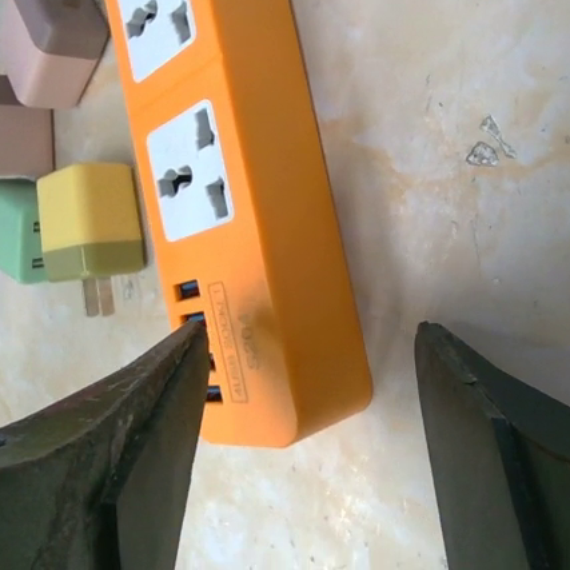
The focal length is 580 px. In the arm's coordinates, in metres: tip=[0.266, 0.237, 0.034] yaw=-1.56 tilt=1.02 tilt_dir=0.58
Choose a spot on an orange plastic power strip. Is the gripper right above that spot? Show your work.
Orange plastic power strip: at (254, 276)
Where the gripper would land: (322, 331)
Gap right in the picture ≈ -0.013 m
Gap up in the picture ≈ 0.014 m
Picture right, in the arm's axes = (cos(yaw), sin(yaw)) = (cos(-1.56), sin(-1.56)) = (0.011, -1.000)
Picture up, in the arm's axes = (-sin(yaw), cos(yaw)) = (1.000, 0.011)
Move = gap right × picture right + gap up × picture up = -0.013 × (0.011, -1.000) + 0.014 × (1.000, 0.011) = (0.014, 0.013) m
Target = tip + move = (0.266, 0.237) + (0.014, 0.013) = (0.280, 0.250) m
Distance to move = √(0.014² + 0.013²) = 0.019 m
Lined up (within 0.02 m)? 0.019 < 0.02, so yes
